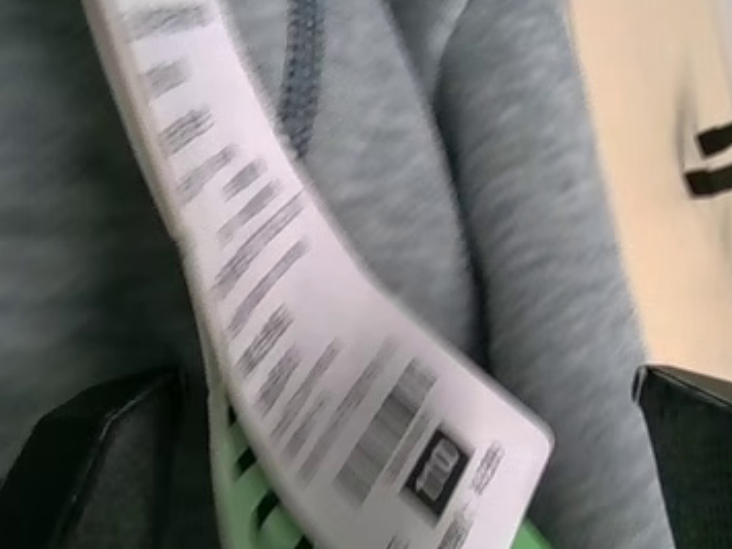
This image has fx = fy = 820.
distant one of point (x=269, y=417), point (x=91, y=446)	point (x=269, y=417)
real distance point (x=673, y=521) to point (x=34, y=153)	9 cm
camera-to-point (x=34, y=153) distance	9 cm
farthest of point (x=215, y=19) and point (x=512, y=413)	point (x=512, y=413)
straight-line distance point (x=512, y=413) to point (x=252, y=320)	5 cm
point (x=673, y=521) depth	10 cm
